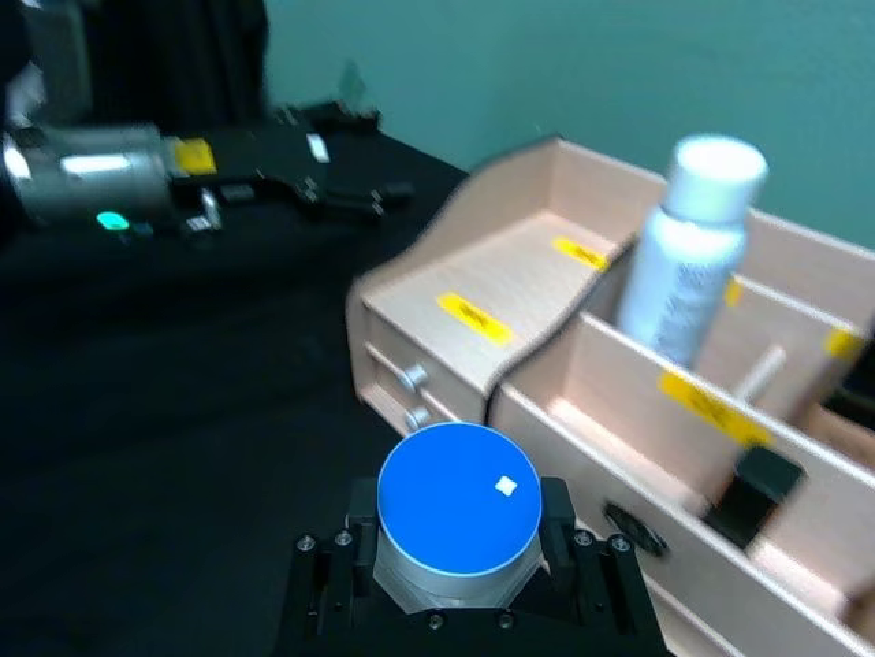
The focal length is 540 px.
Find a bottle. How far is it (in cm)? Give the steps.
Location: (693, 238)
Edge pixels: (651, 347), (734, 139)
Apparent span = √((734 − 651)² + (347 − 139)²) = 224 px
Actual span ≈ 9.8 cm
Depth = focal length × actual span / apparent span = 540 × 9.8 / 224 = 23.6 cm
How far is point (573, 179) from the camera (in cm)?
37.7
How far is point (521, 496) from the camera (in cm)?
15.4
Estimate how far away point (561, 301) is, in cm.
32.1
